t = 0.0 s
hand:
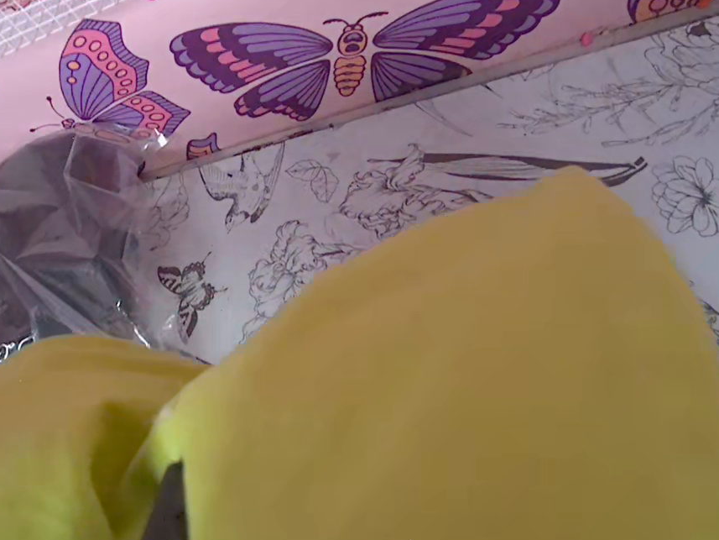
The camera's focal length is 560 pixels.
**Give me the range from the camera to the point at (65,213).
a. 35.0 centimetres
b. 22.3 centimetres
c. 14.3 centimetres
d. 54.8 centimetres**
d.

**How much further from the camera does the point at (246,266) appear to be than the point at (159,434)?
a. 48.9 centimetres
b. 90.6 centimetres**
a.

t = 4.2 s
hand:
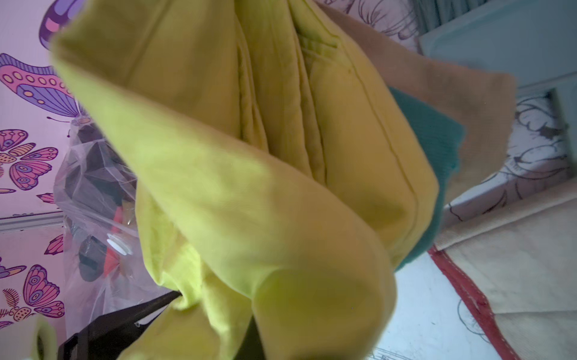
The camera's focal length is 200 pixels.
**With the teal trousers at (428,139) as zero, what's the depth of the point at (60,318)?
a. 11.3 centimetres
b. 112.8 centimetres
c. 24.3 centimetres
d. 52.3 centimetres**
d.

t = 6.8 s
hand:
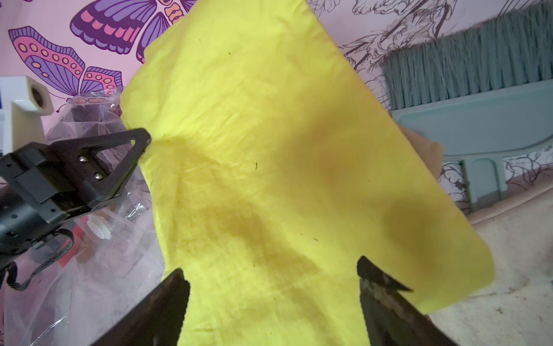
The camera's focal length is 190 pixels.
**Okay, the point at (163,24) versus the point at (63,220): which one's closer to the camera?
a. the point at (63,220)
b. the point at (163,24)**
a.

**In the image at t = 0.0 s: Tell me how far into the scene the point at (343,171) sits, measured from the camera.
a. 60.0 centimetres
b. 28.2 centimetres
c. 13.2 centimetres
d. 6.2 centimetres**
a.

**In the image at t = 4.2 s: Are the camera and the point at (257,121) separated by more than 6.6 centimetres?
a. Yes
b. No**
a.

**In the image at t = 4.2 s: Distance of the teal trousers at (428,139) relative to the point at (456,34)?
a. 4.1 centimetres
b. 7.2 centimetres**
b.

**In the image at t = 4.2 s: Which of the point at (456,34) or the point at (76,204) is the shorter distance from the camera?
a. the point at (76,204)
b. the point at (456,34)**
b.

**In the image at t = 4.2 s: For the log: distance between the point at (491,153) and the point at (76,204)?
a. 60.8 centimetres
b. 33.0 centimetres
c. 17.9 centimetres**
a.

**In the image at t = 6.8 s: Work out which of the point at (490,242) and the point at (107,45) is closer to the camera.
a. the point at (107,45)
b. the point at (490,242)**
b.

